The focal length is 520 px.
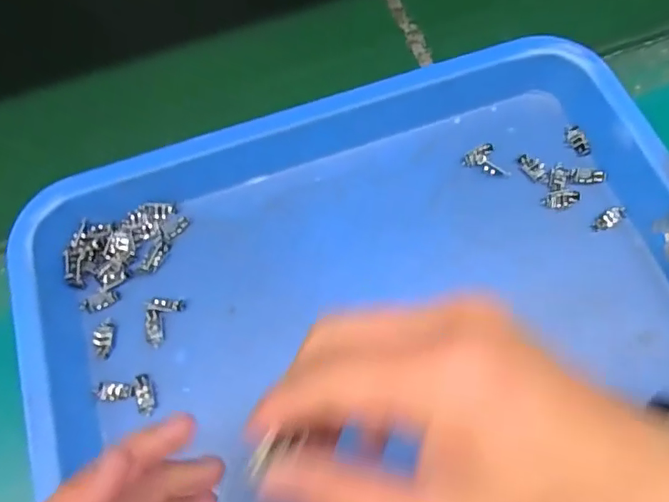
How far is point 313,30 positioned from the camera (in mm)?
469

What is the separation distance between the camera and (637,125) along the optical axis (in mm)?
356

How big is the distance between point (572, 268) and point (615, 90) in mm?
131

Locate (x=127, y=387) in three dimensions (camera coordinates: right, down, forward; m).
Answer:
(-0.133, 0.088, 0.333)

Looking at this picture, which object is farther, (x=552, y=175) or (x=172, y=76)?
(x=172, y=76)

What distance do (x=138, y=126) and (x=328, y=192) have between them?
0.708ft

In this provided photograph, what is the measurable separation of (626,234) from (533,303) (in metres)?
0.081

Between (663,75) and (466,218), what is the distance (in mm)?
211

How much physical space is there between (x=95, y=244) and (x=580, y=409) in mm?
328

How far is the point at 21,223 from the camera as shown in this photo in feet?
1.129

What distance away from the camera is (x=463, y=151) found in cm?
38.7

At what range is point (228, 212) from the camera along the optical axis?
1.239 ft

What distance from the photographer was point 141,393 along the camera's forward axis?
0.329 m

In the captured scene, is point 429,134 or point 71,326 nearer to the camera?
point 71,326

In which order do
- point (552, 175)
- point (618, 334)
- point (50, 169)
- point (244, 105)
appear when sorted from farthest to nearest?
point (244, 105) → point (50, 169) → point (552, 175) → point (618, 334)

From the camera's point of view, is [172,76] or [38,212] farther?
[172,76]

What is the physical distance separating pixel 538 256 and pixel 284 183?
0.619 ft

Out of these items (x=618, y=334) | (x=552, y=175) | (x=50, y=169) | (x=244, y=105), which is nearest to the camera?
(x=618, y=334)

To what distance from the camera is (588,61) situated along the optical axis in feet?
1.234

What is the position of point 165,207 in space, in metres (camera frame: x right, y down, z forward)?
(-0.124, -0.032, 0.378)

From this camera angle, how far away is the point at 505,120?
402mm

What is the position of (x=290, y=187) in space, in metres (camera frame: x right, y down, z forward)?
(-0.033, -0.047, 0.384)

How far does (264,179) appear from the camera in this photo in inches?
15.21
